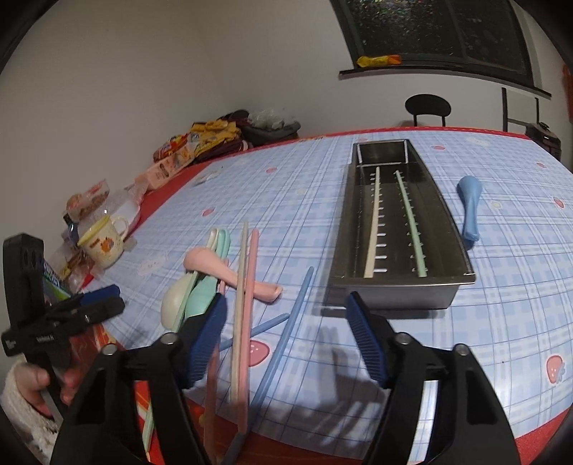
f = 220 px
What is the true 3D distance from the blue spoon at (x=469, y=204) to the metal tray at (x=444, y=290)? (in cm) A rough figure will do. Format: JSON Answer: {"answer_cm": 15}
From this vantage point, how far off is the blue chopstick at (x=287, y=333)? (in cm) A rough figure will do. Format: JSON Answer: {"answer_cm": 16}
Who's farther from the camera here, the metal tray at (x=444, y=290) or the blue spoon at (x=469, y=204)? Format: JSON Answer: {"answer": "blue spoon"}
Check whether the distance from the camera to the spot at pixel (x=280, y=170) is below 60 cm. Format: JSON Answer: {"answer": true}
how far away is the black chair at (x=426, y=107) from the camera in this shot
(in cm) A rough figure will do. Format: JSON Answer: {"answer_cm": 77}
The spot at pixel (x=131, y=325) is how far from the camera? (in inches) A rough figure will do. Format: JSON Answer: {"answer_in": 8}
